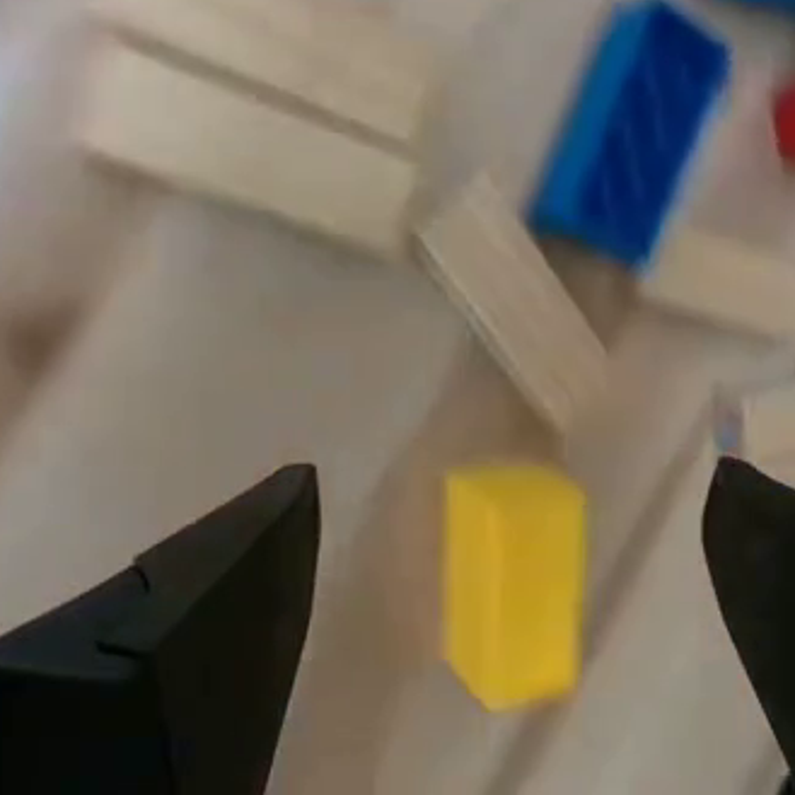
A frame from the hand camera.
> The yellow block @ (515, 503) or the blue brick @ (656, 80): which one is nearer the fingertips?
The yellow block
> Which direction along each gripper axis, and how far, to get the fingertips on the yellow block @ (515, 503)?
Right 11 mm, down 49 mm, forward 85 mm
